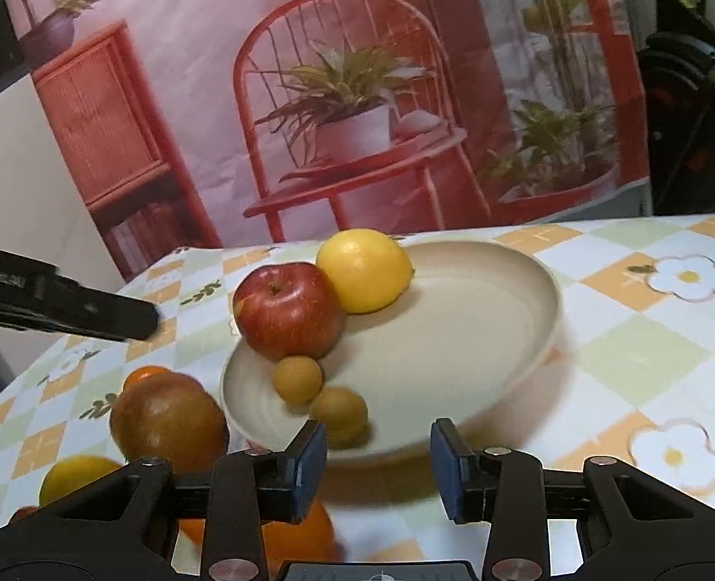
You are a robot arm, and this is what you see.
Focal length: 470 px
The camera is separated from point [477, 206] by 1.006 m.
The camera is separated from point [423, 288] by 0.331 m.
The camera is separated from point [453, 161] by 0.957 m.
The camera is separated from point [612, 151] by 1.022 m.
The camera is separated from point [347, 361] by 0.290 m.
